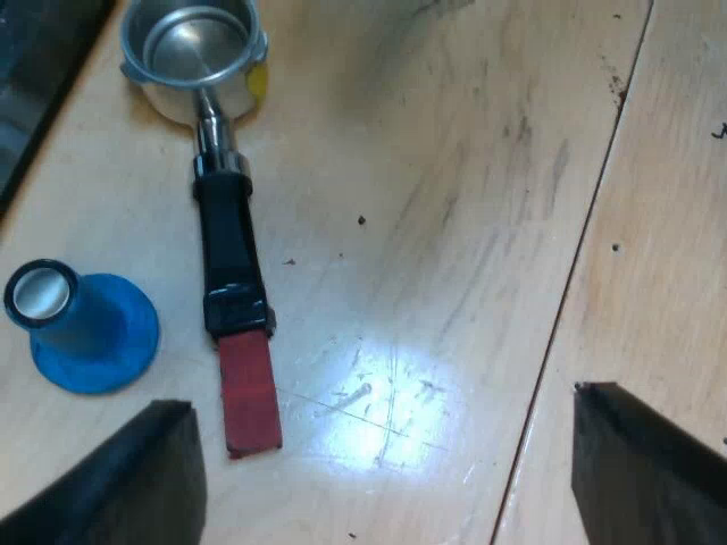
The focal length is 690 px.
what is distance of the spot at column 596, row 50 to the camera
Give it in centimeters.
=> Roughly 35.7 centimeters.
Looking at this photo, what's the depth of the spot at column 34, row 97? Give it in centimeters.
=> About 29.0 centimeters.
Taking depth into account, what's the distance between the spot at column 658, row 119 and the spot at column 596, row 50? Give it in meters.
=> They're about 0.048 meters apart.
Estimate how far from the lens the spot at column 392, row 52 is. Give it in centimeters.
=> It's 34.7 centimeters away.
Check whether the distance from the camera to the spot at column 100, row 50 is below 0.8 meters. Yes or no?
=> yes
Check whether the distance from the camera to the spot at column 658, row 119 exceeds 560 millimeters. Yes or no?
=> no
